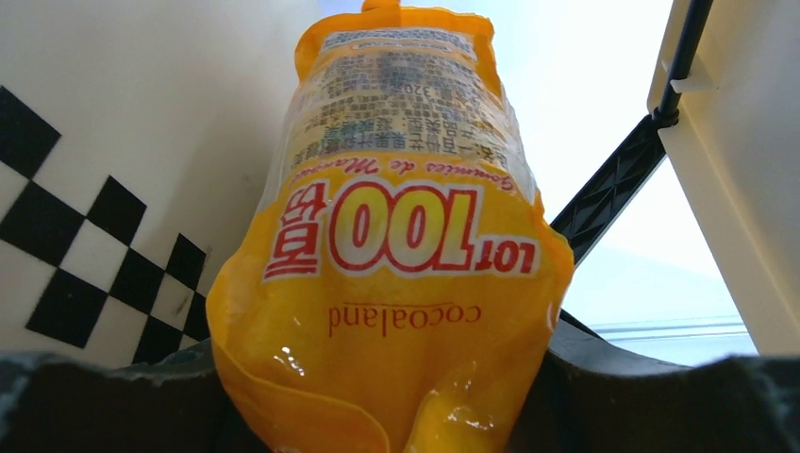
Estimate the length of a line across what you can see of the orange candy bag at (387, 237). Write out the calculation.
Real size ≈ 6.4 cm
Edge pixels: (264, 193), (562, 299)
Apparent size = √((562 - 264)² + (299 - 193)²) = 316 px
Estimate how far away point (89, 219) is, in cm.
8.5
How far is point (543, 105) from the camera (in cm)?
43.7
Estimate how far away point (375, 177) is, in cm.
7.6
